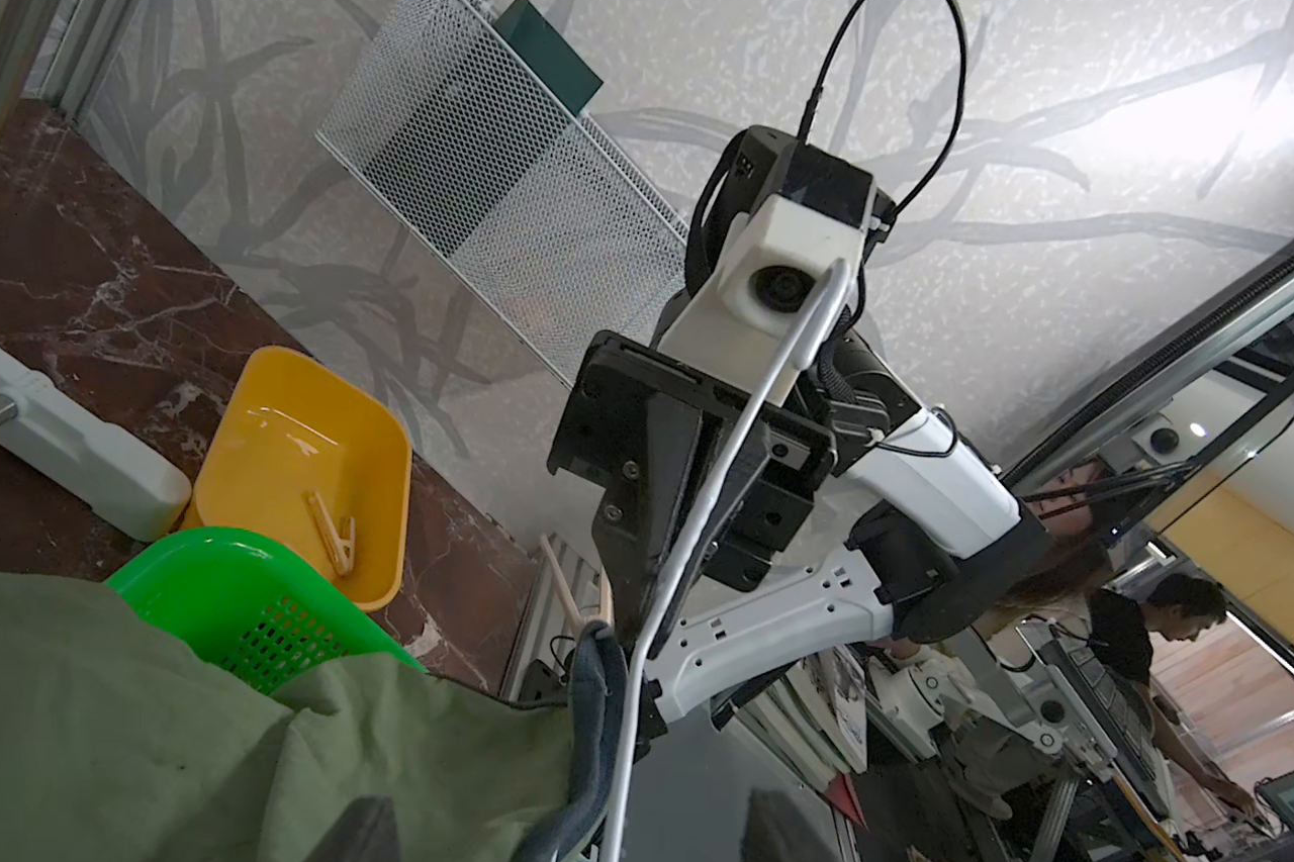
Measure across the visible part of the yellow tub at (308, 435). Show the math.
Real size ≈ 17.6 cm
Edges: (219, 429), (406, 516)
Size in the image = √((406 − 219)² + (516 − 429)²) = 206 px
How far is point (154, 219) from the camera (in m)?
0.710
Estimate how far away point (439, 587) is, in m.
0.672
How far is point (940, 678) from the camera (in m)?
1.315
